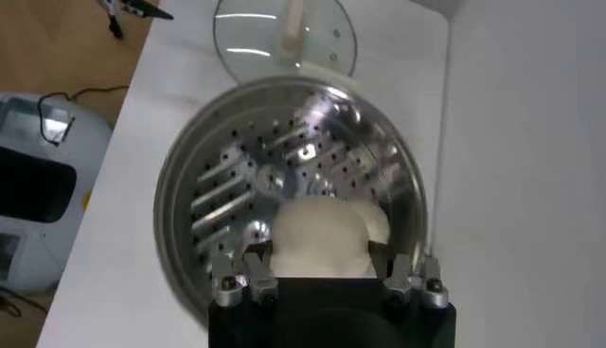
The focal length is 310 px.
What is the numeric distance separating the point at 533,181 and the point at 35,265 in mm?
1187

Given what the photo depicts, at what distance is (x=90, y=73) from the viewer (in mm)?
1196

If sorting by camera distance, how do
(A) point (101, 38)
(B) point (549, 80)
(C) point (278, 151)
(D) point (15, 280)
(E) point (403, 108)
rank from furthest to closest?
(A) point (101, 38), (D) point (15, 280), (E) point (403, 108), (B) point (549, 80), (C) point (278, 151)

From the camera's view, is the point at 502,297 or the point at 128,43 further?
the point at 128,43

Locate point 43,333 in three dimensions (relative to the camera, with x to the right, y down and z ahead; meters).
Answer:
(-0.355, 0.210, 0.421)

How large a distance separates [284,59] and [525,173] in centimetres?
44.0

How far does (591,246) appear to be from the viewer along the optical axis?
14.08 inches

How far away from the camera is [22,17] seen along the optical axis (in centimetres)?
118.1

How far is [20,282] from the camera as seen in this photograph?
86.1 cm

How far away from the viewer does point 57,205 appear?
88.6 cm

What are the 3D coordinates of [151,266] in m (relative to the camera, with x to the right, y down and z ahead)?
(-0.232, 0.133, 0.468)

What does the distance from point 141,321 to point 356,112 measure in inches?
16.58

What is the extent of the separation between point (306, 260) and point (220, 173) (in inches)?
7.41

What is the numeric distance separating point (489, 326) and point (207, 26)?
677 mm

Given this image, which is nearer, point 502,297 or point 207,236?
point 207,236

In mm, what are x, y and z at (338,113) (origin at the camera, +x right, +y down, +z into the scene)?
(41, -82, 402)

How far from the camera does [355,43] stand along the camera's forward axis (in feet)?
2.079

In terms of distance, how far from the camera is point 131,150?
0.495 m

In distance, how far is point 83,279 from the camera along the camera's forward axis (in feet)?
1.457

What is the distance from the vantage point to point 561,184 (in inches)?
15.79

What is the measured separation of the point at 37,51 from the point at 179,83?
3.487 ft

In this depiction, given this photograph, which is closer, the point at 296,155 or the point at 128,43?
the point at 296,155

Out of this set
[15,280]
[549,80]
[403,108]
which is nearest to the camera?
[549,80]
